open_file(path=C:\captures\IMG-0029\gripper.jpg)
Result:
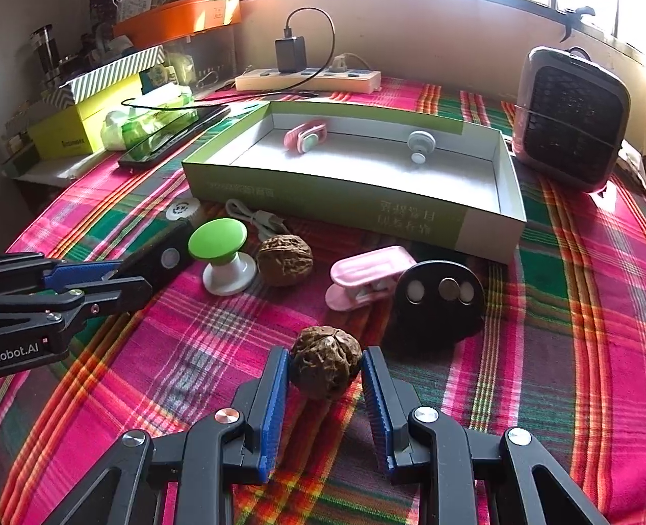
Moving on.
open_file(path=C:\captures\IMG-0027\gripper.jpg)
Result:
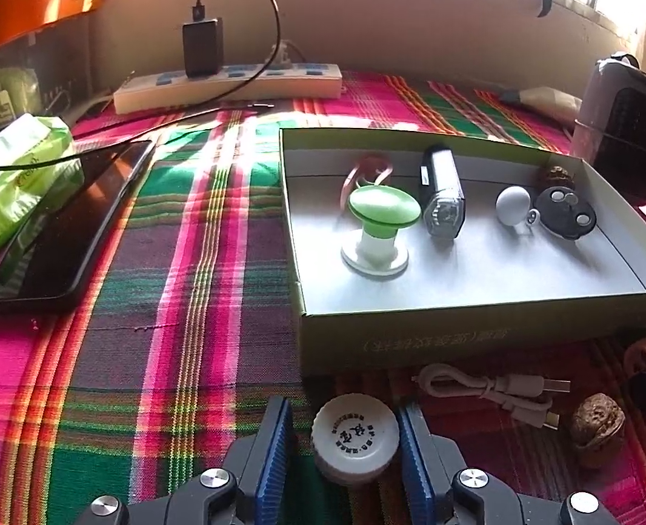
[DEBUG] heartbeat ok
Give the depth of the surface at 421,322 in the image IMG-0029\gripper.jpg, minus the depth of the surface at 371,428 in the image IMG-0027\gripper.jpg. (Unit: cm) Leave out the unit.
3.9
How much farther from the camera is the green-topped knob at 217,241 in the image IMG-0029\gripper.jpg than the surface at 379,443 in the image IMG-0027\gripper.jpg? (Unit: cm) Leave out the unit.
6.2
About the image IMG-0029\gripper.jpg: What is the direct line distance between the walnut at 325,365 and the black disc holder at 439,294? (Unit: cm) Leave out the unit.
6.9
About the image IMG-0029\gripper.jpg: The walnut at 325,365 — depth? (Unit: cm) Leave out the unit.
10.8
